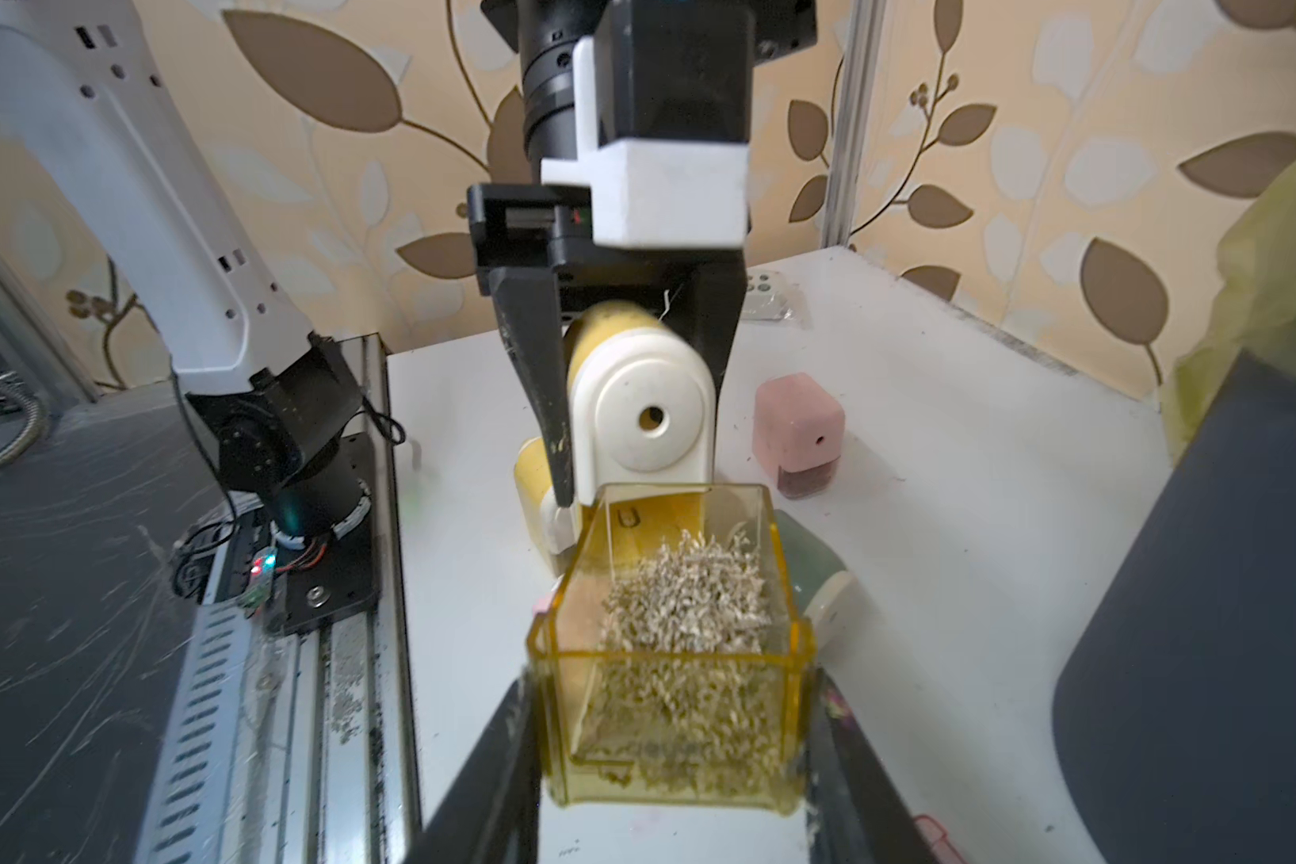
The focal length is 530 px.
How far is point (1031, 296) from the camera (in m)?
0.63
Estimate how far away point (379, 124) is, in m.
0.59
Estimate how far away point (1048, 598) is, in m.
0.38
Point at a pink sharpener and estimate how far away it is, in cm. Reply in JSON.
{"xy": [799, 415], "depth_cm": 42.4}
